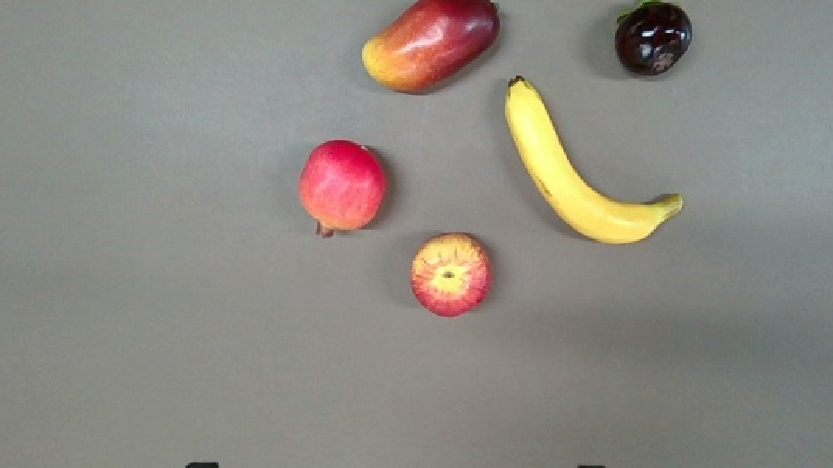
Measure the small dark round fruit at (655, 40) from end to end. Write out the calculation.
Actual span ≈ 5.5 cm
Edges: (633, 11), (673, 64)
Span in pixels = √((673 - 633)² + (64 - 11)²) = 66 px
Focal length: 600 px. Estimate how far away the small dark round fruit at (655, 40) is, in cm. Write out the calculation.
Distance from the camera = focal length × actual span / span in pixels = 600 × 5.5 / 66 = 50.0 cm
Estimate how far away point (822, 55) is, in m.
0.53
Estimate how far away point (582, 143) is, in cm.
55.9
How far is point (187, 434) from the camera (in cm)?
64.4
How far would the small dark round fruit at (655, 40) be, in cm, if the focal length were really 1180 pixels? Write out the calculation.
Distance from the camera = focal length × actual span / span in pixels = 1180 × 5.5 / 66 = 98.3 cm
